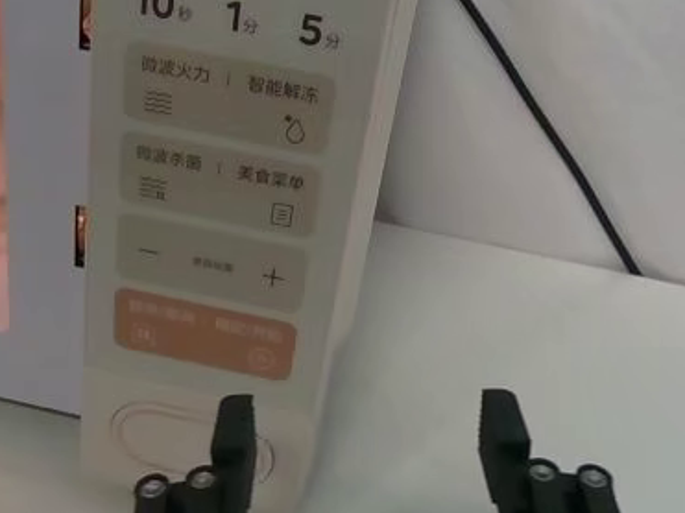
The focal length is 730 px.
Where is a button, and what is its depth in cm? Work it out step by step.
Position in the image: (172, 255)
Opposite edges: (118, 243), (304, 283)
Apparent span = √((304 − 118)² + (283 − 243)²) = 190 px
Actual span ≈ 6.0 cm
Distance = focal length × actual span ÷ apparent span = 730 × 6.0 ÷ 190 = 23.1 cm
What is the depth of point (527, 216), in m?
0.477
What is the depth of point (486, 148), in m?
0.462
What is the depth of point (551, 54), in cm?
42.8
